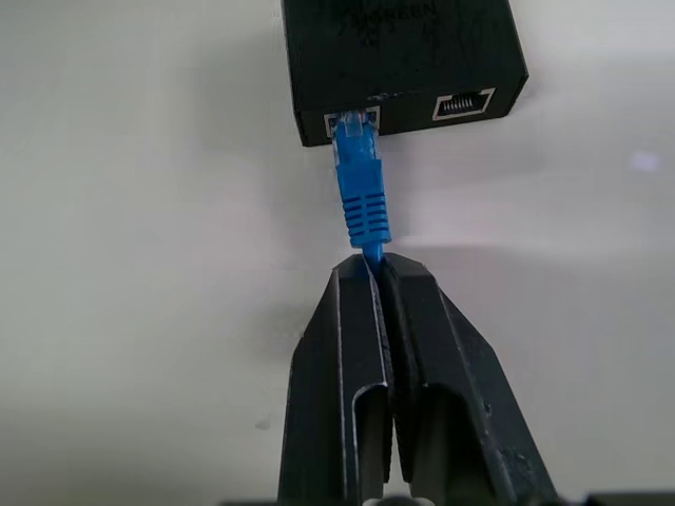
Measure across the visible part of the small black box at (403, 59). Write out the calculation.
Real span ≈ 5.4 cm
Endpoints: (290, 73), (519, 46)
Apparent span = √((519 - 290)² + (73 - 46)²) = 231 px
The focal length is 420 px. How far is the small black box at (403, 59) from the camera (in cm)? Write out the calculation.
Distance = focal length · real span / apparent span = 420 · 5.4 / 231 = 9.8 cm
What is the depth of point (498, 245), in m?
0.11
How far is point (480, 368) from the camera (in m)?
0.06
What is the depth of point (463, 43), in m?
0.10
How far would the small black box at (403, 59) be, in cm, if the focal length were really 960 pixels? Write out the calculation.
Distance = focal length · real span / apparent span = 960 · 5.4 / 231 = 22.4 cm
